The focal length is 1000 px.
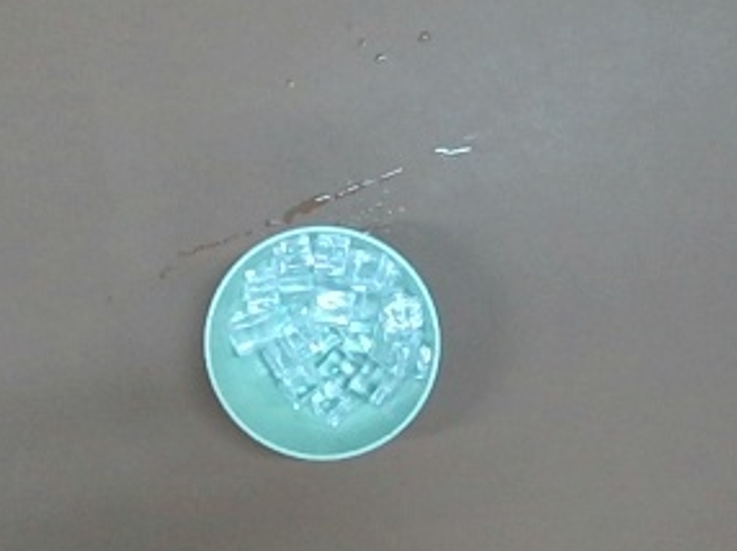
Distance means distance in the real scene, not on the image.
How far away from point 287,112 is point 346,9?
71 millimetres

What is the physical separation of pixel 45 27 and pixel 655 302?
0.408 meters

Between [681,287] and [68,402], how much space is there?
1.268ft

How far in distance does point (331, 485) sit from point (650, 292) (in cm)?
23.0

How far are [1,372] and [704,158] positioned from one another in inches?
17.83

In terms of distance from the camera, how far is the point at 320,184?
611 millimetres

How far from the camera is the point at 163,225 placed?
61.2cm

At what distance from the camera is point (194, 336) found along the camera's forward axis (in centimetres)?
61.6

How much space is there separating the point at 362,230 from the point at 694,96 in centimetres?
21.5

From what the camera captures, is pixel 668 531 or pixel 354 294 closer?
pixel 354 294

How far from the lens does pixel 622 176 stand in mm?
611

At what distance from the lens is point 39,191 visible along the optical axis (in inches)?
24.06

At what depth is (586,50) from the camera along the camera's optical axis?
60.7 cm

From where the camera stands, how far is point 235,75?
1.994 feet

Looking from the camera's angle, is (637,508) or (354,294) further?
(637,508)

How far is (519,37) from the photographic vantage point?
1.991ft

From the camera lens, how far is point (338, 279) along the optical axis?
22.83 inches

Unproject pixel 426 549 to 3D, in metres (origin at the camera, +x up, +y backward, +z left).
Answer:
(-0.173, -0.623, -0.036)

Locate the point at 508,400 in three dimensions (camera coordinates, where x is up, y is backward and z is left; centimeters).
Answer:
(-7.8, -61.8, -8.6)

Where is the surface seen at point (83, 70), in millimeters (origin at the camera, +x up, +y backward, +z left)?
(124, -607, 174)
